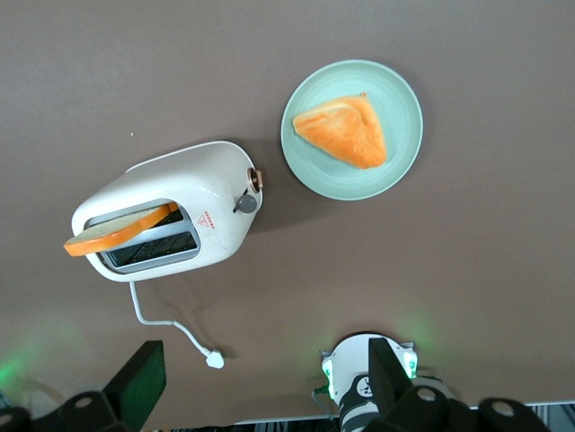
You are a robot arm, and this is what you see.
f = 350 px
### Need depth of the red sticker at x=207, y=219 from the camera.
16.5 inches

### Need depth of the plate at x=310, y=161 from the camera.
21.1 inches

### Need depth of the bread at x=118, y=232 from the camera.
14.6 inches

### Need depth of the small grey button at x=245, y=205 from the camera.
16.9 inches

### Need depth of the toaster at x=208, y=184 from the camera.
16.1 inches

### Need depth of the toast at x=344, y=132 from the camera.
18.4 inches

